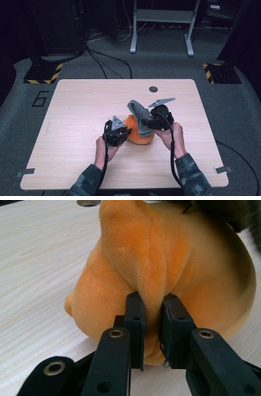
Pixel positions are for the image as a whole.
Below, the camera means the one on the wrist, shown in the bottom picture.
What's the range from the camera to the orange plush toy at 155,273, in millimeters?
About 91 millimeters.

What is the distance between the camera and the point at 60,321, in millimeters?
It's 196 millimeters away.

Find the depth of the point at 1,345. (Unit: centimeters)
17.8 centimeters from the camera.

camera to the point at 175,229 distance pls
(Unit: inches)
Close to 4.5 inches.

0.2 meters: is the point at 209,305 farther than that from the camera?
No.

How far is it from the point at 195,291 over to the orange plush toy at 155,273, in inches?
Somewhere around 1.3 inches.

